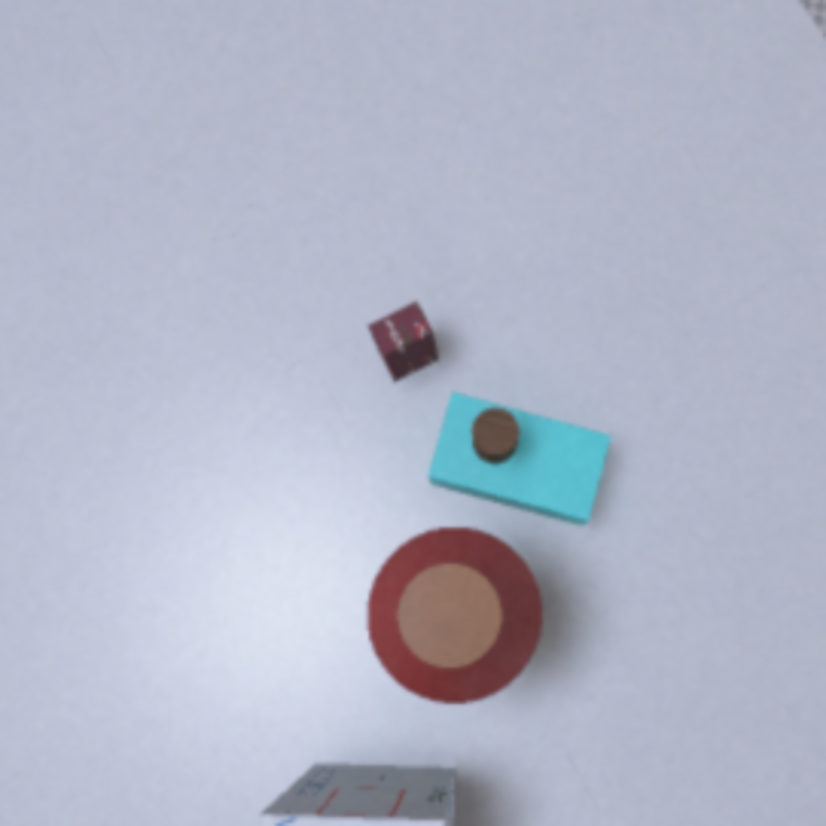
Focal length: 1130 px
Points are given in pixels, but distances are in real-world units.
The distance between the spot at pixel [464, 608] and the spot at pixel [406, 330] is 156 mm.
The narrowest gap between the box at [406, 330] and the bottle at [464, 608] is 76 mm.
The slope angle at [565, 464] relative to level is 0 deg.
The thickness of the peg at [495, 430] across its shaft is 19 mm.
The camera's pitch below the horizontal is 79 deg.
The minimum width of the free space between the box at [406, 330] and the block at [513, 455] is 21 mm.
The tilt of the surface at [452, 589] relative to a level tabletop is 0 deg.
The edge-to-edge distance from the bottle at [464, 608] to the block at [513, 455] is 21 mm.
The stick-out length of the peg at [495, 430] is 30 mm.
